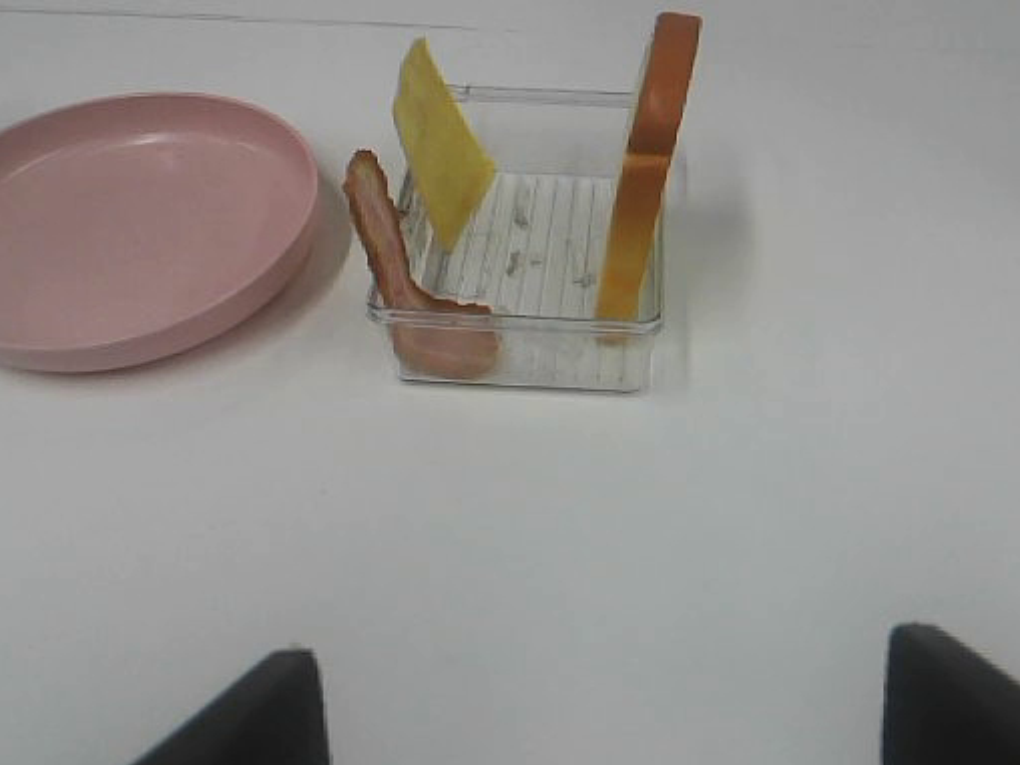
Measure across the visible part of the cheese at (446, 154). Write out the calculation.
Real span ≈ 8.7 cm
Opposite edges: (408, 53), (469, 213)
Span in pixels = √((469 - 408)² + (213 - 53)²) = 171 px
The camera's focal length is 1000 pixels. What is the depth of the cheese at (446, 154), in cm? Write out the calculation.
Depth = focal length · real span / span in pixels = 1000 · 8.7 / 171 = 50.9 cm
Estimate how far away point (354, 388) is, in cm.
47.7
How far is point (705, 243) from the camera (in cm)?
54.7
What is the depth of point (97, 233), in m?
0.538
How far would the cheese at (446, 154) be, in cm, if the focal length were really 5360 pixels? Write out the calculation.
Depth = focal length · real span / span in pixels = 5360 · 8.7 / 171 = 272.7 cm
